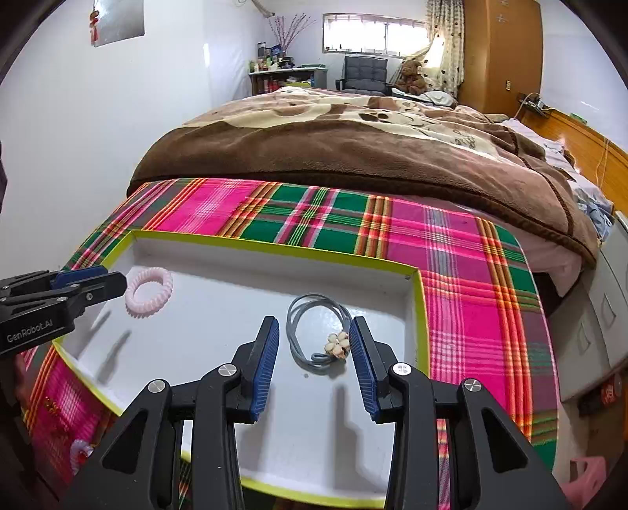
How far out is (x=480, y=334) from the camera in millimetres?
151

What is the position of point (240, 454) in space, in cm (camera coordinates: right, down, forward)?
(-4.2, 11.1, 10.4)

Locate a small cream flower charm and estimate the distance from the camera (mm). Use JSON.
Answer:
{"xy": [337, 345], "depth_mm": 137}

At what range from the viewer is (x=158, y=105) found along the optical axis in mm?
1132

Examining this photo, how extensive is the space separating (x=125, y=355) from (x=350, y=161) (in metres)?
0.577

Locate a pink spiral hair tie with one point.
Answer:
(149,292)

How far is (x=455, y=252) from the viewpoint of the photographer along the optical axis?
0.704ft

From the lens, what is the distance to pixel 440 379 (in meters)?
0.133

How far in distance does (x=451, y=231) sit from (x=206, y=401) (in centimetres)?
27.0

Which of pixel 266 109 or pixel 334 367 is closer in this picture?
pixel 334 367

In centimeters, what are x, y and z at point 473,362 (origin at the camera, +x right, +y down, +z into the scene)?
(11.8, 7.3, 13.7)

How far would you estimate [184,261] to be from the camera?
0.207 meters

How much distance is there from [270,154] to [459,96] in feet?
8.115

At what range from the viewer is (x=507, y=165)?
547mm

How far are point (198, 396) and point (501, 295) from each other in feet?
0.793

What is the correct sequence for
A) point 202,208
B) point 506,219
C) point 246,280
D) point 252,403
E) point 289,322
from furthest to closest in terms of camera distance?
point 506,219 > point 202,208 > point 246,280 > point 289,322 > point 252,403

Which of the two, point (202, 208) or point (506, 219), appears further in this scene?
point (506, 219)

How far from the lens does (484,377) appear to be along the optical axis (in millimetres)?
127

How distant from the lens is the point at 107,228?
0.260 metres
